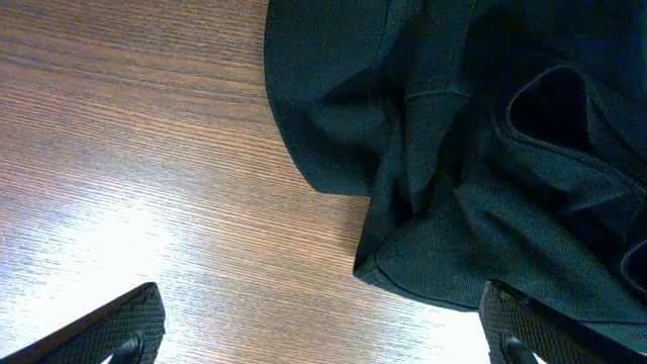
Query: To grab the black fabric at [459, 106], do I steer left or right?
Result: Right
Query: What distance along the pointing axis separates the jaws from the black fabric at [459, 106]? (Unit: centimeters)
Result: 8.1 centimeters
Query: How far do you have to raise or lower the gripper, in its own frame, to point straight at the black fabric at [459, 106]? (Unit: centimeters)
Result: Up: 3.7 centimeters
